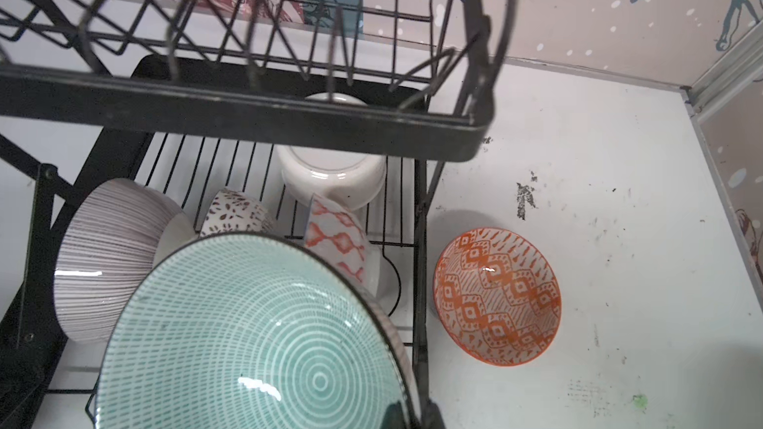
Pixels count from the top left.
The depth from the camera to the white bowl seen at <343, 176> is 0.294 m.
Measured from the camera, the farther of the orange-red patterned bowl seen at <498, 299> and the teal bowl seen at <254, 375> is the orange-red patterned bowl.
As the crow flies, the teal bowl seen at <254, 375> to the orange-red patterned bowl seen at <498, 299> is 0.252 m.
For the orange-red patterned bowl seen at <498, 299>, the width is 0.111 m.
